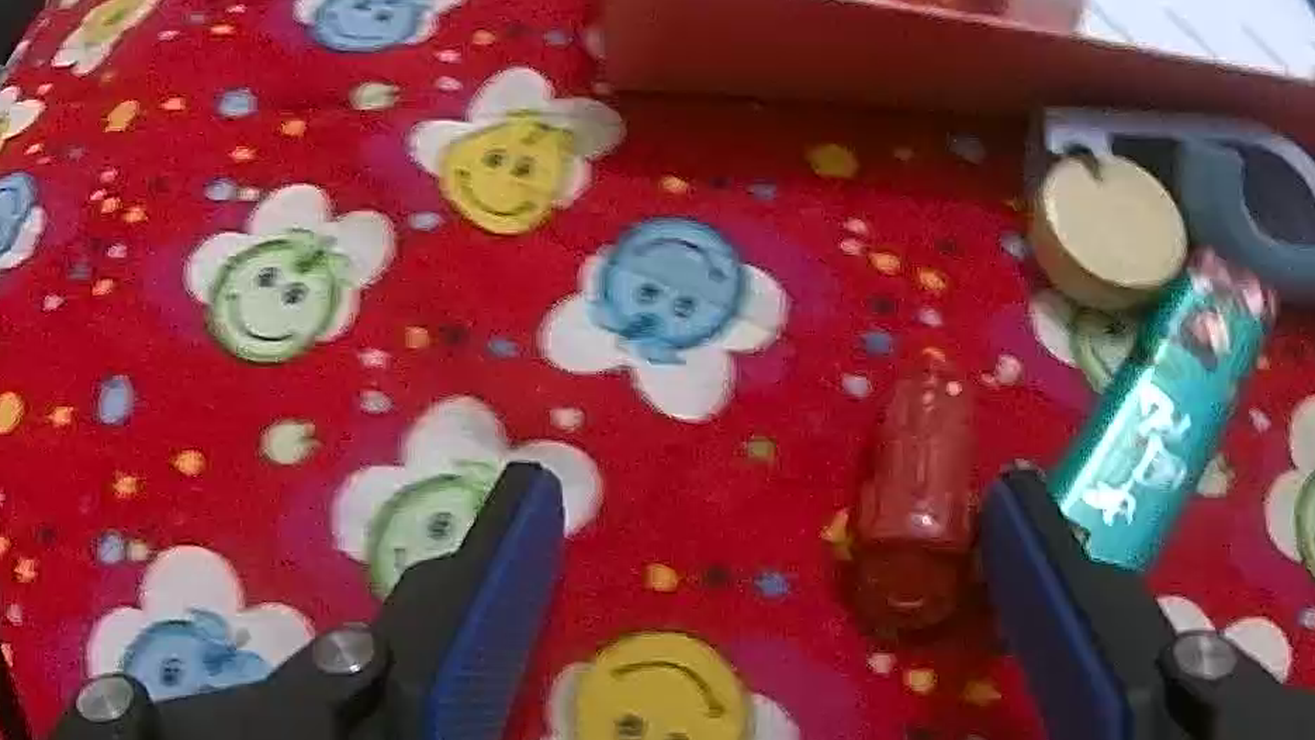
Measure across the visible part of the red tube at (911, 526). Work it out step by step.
Actual span ≈ 4.2 cm
Opposite edges: (900, 635), (929, 367)
Span in the image = √((929 - 900)² + (635 - 367)²) = 270 px
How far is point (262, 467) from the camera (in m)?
0.123
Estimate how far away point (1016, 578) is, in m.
0.101
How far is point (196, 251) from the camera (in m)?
0.142
